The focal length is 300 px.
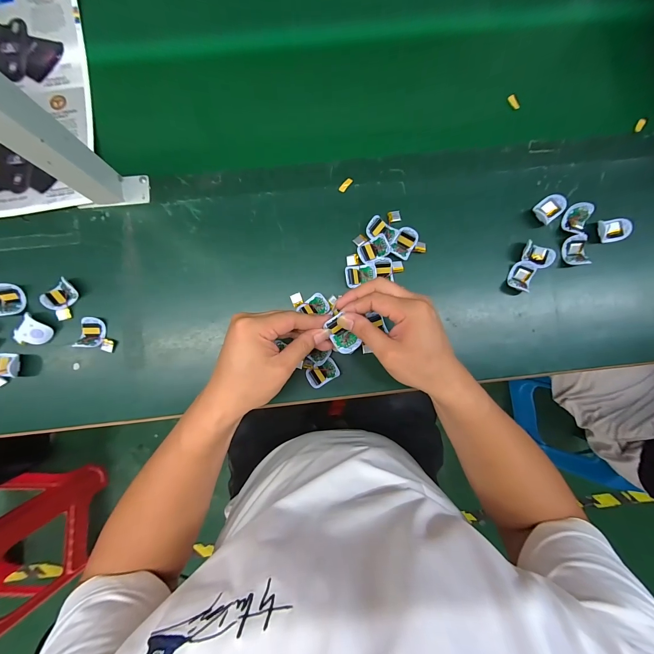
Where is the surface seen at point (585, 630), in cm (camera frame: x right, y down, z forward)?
(17.0, 19.9, 19.7)

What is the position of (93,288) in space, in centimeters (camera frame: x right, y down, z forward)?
(-32.5, -5.4, 41.8)

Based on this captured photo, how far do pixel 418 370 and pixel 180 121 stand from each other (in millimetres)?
568

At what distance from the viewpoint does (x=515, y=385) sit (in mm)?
1029

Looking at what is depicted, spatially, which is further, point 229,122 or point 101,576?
point 229,122

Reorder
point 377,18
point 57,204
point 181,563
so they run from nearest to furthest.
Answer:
point 181,563 < point 57,204 < point 377,18

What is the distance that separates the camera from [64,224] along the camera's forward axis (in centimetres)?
41.5

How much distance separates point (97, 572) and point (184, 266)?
1.128 ft

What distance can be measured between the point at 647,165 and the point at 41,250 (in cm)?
86.2

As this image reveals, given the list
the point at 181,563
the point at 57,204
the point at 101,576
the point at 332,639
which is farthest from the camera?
the point at 57,204

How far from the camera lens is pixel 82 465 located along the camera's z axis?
1.17 m

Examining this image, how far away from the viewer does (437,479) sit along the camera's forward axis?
59.0 cm

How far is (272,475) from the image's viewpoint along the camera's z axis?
40.5 cm

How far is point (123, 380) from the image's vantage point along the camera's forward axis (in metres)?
0.42

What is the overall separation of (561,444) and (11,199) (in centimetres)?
140.7

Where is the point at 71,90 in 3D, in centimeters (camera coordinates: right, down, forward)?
(-37.1, -34.3, 43.6)

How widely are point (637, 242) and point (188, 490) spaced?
654 mm

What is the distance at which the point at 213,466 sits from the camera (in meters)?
0.31

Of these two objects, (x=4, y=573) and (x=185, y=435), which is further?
(x=4, y=573)

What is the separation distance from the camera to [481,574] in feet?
0.72

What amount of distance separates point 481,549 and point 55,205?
630mm

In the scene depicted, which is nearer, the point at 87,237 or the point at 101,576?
the point at 101,576

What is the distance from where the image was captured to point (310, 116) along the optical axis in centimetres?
60.5
